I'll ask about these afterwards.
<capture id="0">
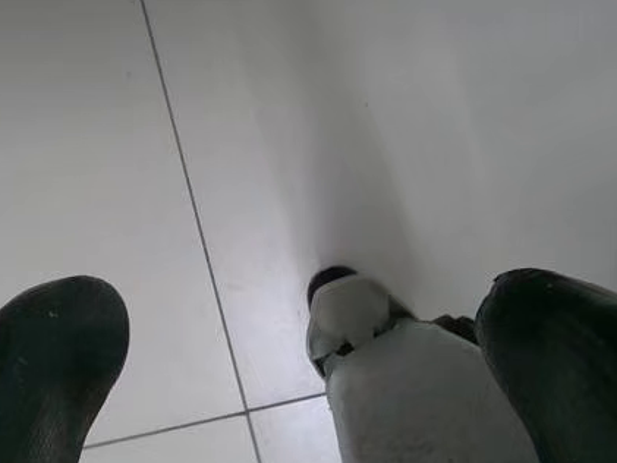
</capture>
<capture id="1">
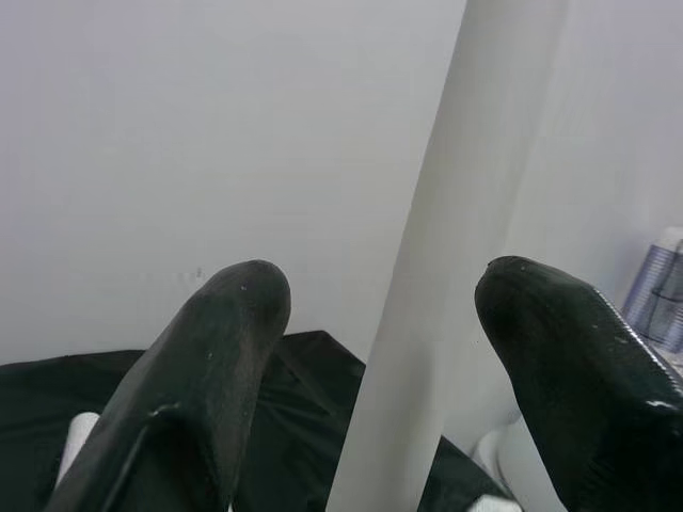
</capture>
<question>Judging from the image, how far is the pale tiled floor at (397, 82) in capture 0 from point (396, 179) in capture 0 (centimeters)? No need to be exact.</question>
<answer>9 centimetres</answer>
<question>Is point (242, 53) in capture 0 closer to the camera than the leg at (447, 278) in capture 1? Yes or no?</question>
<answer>no</answer>
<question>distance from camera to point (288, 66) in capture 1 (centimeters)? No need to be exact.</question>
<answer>48 centimetres</answer>
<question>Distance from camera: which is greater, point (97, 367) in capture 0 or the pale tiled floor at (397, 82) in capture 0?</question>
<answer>the pale tiled floor at (397, 82) in capture 0</answer>
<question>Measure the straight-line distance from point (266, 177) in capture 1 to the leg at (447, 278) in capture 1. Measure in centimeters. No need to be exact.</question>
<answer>44 centimetres</answer>
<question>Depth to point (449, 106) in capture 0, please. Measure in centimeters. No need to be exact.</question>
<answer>61 centimetres</answer>
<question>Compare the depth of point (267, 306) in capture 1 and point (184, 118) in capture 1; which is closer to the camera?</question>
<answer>point (267, 306) in capture 1</answer>
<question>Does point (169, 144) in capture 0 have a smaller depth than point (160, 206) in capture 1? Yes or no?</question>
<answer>no</answer>
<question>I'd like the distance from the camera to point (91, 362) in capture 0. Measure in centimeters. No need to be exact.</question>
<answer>8 centimetres</answer>
